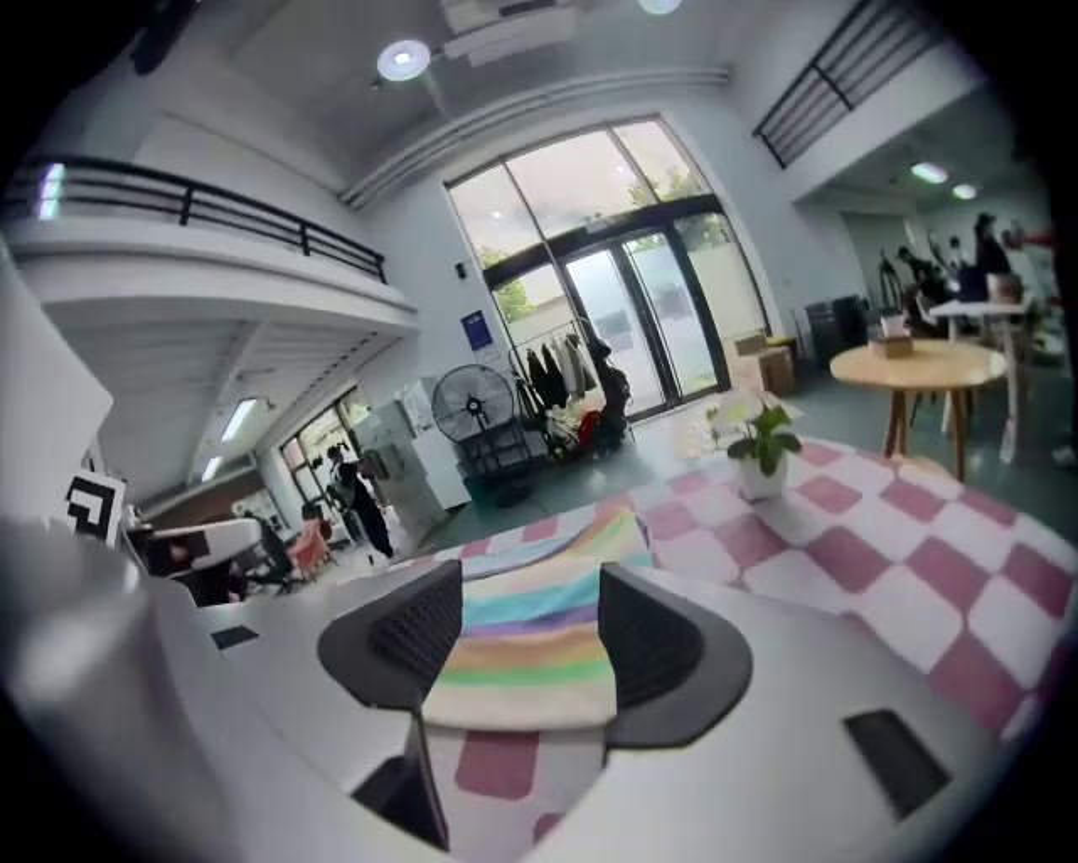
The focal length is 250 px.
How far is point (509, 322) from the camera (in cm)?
318.9
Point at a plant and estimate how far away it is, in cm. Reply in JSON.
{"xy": [758, 420], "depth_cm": 22.9}
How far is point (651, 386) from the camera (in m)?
3.20
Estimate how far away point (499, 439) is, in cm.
321.5
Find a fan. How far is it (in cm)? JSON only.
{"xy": [474, 405], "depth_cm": 250.4}
